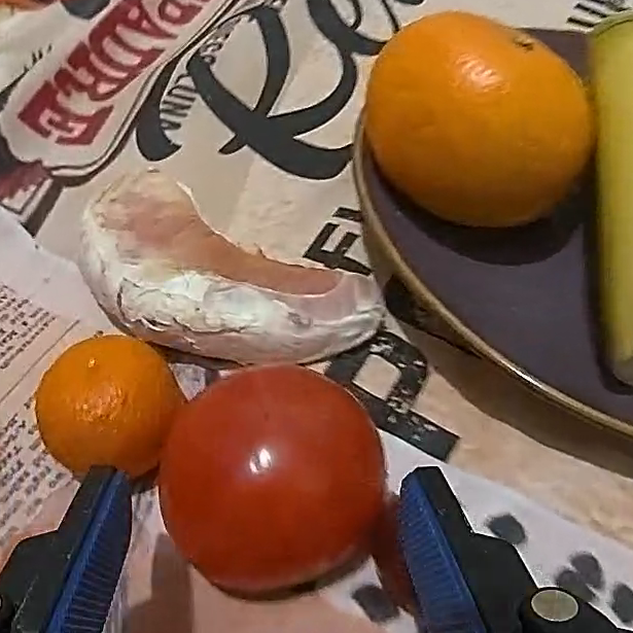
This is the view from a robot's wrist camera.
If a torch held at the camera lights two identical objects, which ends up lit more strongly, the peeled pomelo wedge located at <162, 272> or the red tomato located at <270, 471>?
the red tomato
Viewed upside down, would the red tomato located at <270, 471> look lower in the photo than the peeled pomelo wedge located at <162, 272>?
no
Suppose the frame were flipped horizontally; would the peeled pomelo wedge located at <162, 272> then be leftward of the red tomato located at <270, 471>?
no
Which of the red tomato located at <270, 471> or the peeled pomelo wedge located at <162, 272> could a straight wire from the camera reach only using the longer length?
the peeled pomelo wedge
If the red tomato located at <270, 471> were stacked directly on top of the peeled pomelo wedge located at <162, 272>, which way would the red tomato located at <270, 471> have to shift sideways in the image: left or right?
left
